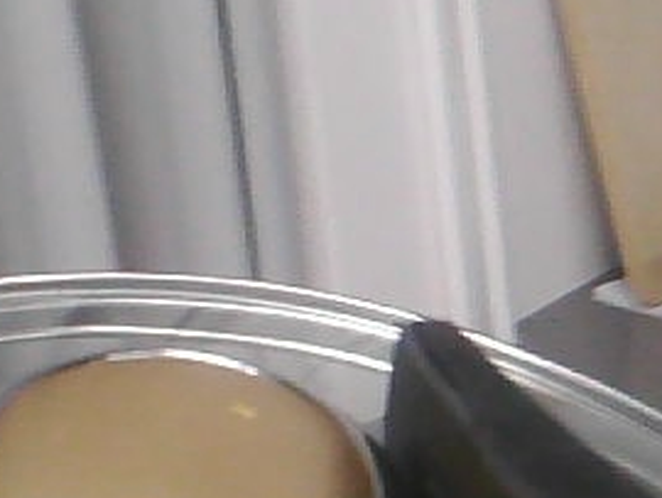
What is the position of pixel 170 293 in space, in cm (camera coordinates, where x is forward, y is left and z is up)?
(22.2, 2.9, -0.8)

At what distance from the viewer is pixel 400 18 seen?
92.3 centimetres

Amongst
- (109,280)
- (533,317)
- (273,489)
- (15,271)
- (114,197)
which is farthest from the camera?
(533,317)

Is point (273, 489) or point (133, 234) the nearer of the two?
point (273, 489)

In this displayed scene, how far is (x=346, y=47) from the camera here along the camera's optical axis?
882 millimetres

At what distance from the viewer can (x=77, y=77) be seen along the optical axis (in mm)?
707

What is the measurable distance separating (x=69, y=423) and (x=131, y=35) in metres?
0.701

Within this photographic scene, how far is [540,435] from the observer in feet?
0.291

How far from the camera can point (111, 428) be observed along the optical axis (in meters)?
0.093

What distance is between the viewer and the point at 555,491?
0.264ft

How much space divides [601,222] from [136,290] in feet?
3.192

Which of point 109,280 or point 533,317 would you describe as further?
point 533,317

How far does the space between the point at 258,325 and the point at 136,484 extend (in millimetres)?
141

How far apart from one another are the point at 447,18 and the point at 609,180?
22.6 cm

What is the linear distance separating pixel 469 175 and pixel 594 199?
0.200m

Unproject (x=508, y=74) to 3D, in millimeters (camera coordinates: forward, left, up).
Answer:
(1014, -145, 144)

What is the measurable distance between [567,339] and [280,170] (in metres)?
0.309

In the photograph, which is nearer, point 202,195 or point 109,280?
point 109,280

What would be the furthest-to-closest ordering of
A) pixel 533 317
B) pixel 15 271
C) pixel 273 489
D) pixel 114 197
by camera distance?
pixel 533 317 → pixel 114 197 → pixel 15 271 → pixel 273 489

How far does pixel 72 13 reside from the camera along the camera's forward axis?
0.703 meters

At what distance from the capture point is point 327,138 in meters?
0.875

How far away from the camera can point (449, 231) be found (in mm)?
965

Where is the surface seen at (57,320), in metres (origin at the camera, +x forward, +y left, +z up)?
(0.219, 0.050, -0.013)
